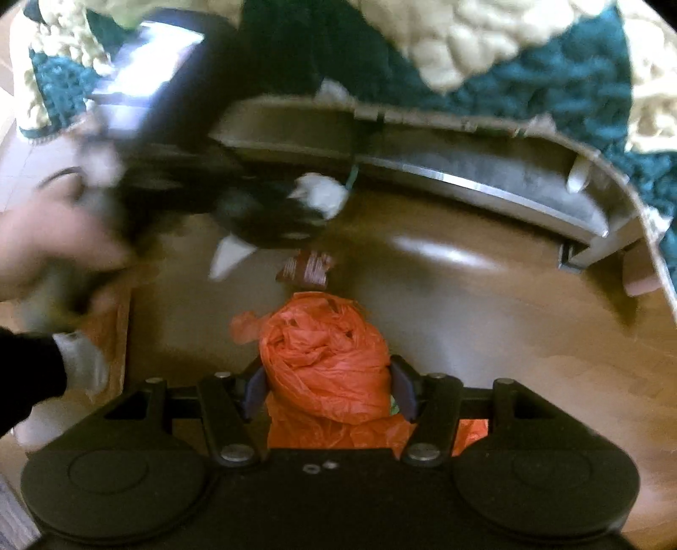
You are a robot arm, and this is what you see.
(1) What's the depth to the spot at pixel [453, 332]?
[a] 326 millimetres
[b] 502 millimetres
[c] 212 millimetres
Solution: a
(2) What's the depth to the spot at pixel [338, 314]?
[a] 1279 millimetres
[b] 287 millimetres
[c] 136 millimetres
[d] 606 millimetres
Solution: c
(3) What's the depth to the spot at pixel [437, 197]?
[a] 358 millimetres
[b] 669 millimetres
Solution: a
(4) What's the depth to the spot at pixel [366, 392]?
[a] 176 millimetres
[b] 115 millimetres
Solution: b
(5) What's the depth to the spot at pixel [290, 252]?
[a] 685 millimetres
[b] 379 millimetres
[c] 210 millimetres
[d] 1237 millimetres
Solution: b
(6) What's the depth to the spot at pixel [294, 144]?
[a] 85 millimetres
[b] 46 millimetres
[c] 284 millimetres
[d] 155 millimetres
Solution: c
